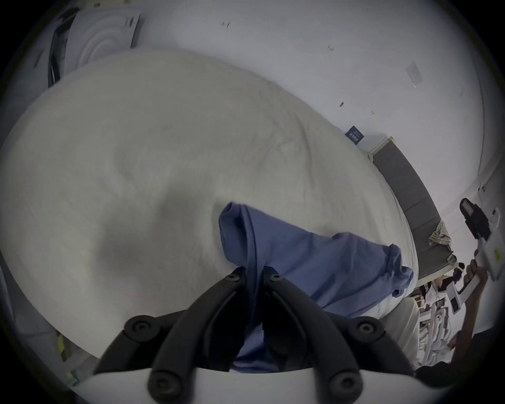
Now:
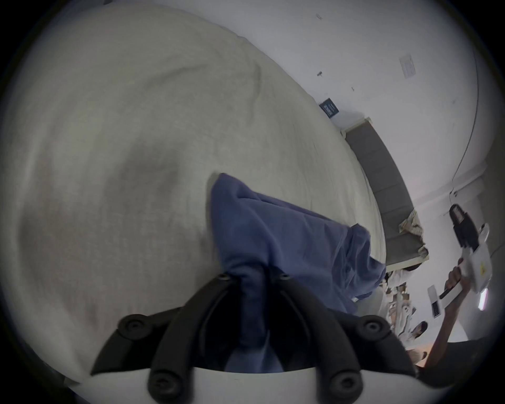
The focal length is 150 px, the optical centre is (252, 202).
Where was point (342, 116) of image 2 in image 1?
[367, 141]
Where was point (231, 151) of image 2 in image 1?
[312, 212]
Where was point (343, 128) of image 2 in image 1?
[370, 151]
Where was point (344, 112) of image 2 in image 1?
[369, 136]
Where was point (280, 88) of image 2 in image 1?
[319, 139]
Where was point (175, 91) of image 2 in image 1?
[275, 175]
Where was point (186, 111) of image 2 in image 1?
[287, 191]
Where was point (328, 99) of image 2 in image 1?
[353, 127]
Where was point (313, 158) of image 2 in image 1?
[351, 199]
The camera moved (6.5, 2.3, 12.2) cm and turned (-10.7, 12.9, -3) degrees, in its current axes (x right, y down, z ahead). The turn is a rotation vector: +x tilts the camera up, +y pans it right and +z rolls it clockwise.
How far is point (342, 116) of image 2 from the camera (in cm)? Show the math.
Match in image 1: (367, 141)
Lens distortion: too large to triangulate
Depth by eye ≈ 102.9 cm
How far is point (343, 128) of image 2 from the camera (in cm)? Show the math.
Match in image 1: (370, 151)
Lens distortion: too large to triangulate
Depth by eye ≈ 112.8 cm
